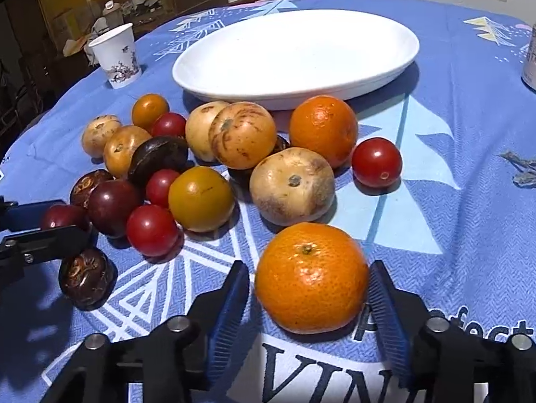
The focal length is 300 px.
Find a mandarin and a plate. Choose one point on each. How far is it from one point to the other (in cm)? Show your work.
Mandarin: pixel (312, 277), depth ~ 10.2 cm
Plate: pixel (294, 57), depth ~ 31.3 cm
Offset in the image plane ~ 18.5 cm
Depth offset = 31.3 - 10.2 = 21.1 cm
Total distance = sqrt(offset in the image plane**2 + depth offset**2) = sqrt(18.5**2 + 21.1**2) = 28.1 cm
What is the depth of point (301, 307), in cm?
10.1
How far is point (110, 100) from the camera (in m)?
0.329
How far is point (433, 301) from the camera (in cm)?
12.1
